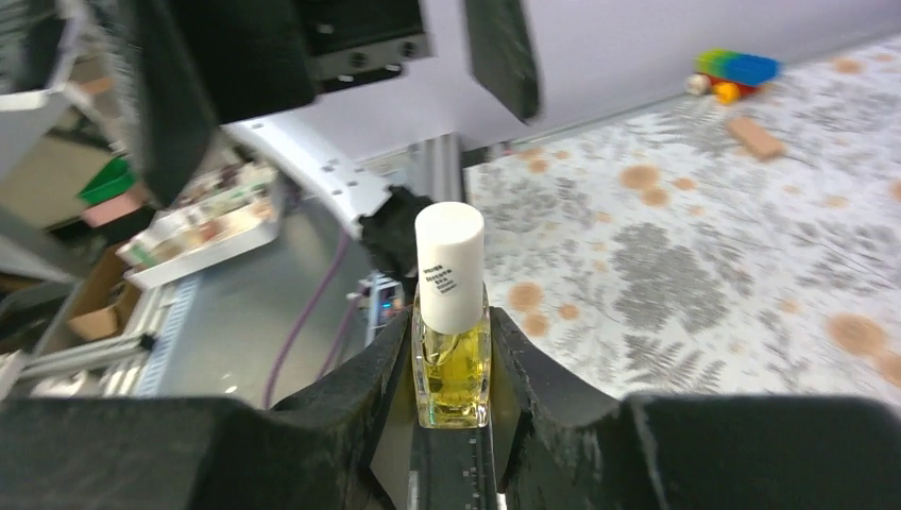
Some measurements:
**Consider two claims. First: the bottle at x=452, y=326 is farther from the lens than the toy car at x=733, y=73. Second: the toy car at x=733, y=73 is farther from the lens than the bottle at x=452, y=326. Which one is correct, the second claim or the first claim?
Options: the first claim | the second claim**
the second claim

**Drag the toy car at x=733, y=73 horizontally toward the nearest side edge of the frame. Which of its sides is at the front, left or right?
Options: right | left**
right

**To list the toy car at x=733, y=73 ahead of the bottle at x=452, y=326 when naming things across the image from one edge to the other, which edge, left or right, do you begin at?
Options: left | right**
right

